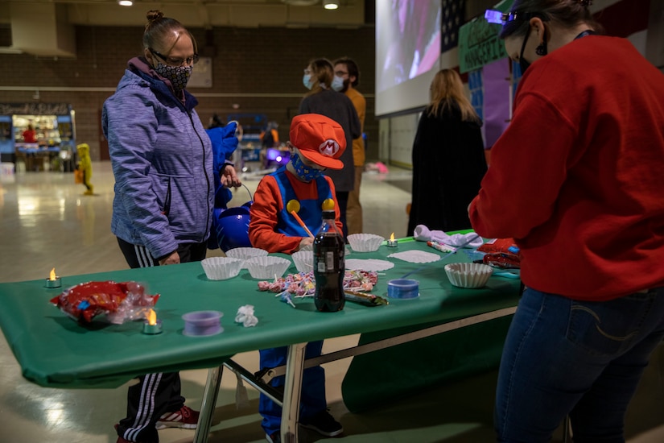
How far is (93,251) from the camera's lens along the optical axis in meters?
5.51

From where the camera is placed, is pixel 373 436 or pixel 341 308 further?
pixel 373 436

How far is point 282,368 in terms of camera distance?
5.45 feet

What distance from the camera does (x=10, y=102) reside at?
1834cm

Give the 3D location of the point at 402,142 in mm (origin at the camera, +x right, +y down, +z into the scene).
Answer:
(2150, -2406, 17609)

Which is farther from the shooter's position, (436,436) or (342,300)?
(436,436)

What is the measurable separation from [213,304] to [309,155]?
76cm

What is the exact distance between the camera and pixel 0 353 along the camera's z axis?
303cm

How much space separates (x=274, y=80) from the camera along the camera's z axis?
1934cm

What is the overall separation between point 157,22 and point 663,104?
1.61 meters

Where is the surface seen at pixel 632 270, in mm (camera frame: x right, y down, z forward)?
(562, 91, 1087)

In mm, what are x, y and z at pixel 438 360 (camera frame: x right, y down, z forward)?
(488, 638, 2664)

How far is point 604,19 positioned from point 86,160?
8334 mm

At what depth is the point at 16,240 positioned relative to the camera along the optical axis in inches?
236

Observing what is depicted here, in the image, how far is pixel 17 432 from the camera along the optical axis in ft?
7.25

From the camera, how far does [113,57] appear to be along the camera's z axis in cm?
1881

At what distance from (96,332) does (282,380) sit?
2.86ft

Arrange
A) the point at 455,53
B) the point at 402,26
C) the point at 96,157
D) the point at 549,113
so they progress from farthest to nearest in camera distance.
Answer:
the point at 96,157 > the point at 402,26 > the point at 455,53 > the point at 549,113

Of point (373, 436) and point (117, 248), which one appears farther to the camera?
point (117, 248)

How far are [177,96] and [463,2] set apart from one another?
4.81m

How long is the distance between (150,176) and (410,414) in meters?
1.40

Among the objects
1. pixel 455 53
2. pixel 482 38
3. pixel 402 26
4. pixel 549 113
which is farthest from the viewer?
pixel 402 26

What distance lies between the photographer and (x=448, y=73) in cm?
340
